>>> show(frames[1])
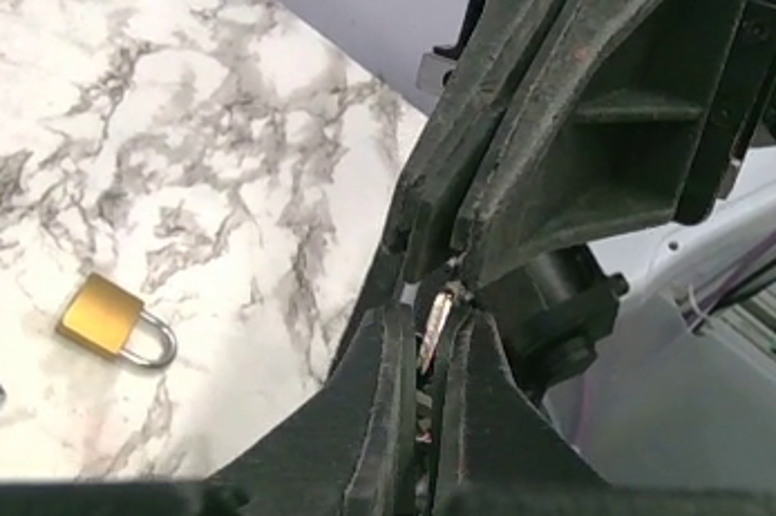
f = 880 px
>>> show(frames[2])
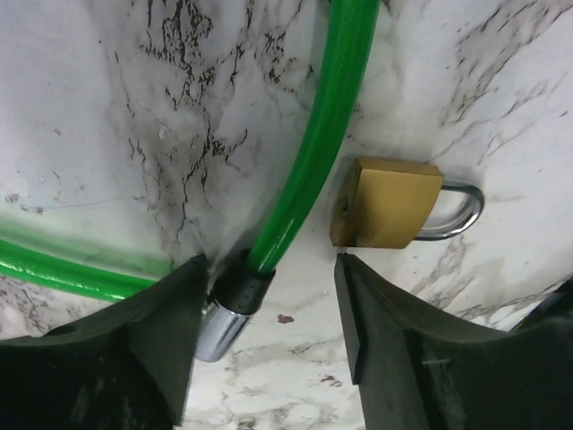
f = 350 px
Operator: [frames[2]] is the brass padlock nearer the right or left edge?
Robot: right
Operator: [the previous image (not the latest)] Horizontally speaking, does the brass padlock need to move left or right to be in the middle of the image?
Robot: right
